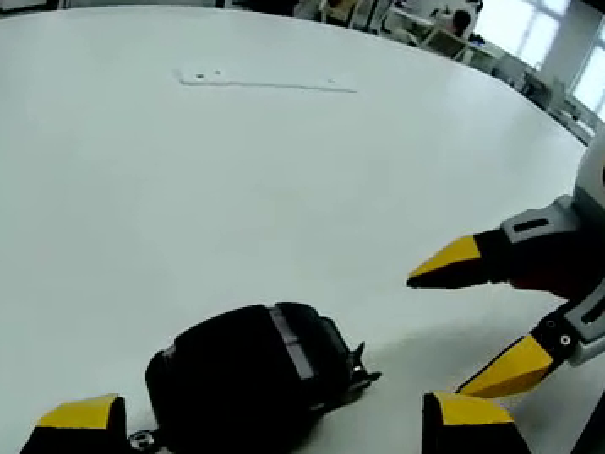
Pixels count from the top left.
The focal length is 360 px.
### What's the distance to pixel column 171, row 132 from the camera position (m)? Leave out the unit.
0.345

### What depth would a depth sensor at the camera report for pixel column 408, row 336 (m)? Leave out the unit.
0.243

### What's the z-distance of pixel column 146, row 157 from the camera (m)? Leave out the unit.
0.303

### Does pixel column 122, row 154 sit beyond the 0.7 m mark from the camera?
no

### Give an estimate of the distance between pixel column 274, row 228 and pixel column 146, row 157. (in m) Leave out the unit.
0.139

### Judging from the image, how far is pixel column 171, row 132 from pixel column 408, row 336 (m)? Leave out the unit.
0.295

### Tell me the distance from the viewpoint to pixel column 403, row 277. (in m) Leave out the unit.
0.286

